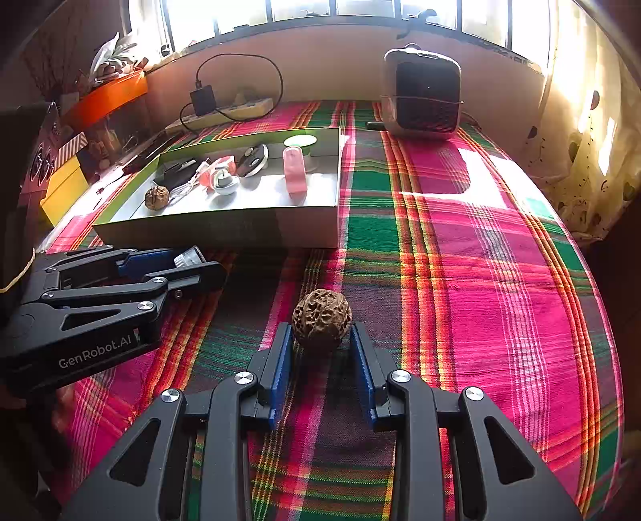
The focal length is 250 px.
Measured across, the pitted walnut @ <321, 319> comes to 3 cm.
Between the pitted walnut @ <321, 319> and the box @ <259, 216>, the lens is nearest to the pitted walnut.
